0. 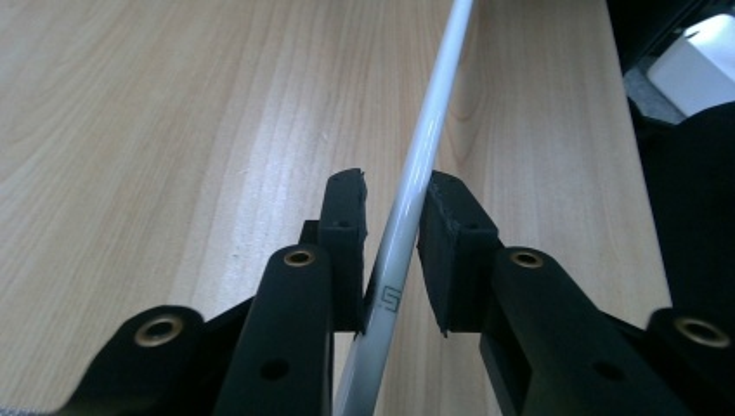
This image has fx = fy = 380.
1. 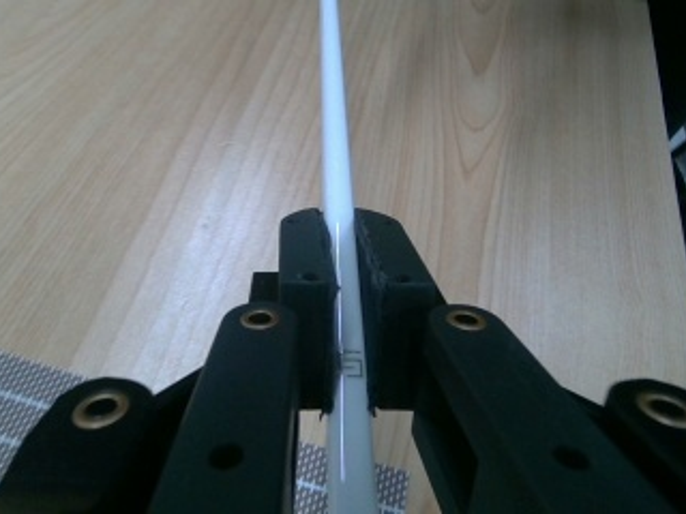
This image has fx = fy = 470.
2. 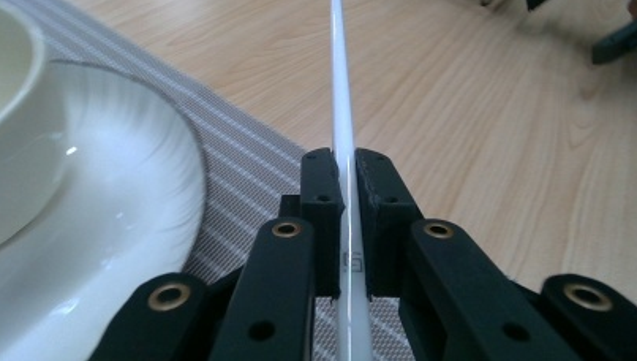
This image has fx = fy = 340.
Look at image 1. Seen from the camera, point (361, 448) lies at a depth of 78 mm.
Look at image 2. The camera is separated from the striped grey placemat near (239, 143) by 211 mm.
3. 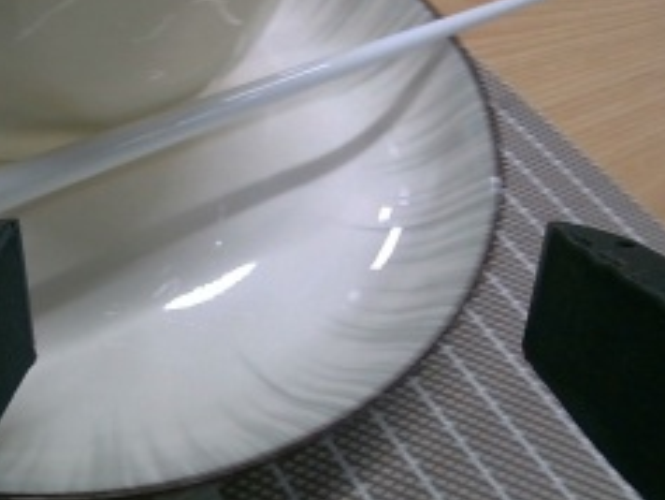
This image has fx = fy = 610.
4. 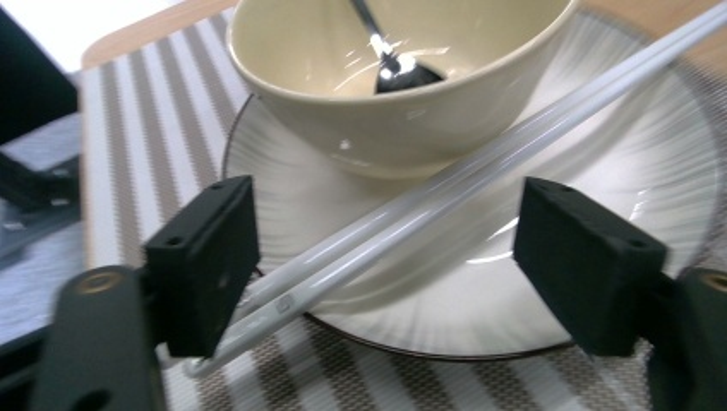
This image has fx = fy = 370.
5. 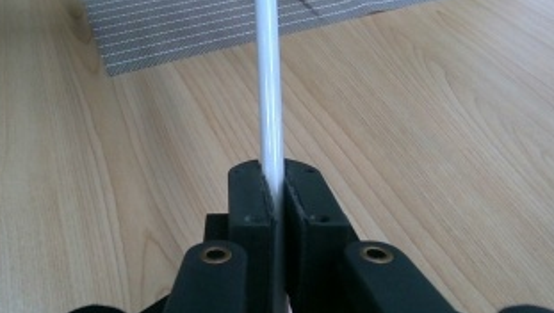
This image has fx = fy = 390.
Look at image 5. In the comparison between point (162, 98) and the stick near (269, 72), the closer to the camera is the stick near (269, 72).
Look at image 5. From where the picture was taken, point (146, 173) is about 210 mm away.
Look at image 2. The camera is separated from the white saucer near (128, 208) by 169 mm.
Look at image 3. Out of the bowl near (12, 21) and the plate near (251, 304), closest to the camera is the bowl.
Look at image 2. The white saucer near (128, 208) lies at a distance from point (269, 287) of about 138 mm.
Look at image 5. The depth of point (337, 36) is 316 mm.
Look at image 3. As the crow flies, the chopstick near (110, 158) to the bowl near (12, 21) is 37 mm.
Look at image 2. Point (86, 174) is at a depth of 177 mm.
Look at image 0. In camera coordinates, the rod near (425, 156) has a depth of 105 mm.
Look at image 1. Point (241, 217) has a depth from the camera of 193 mm.
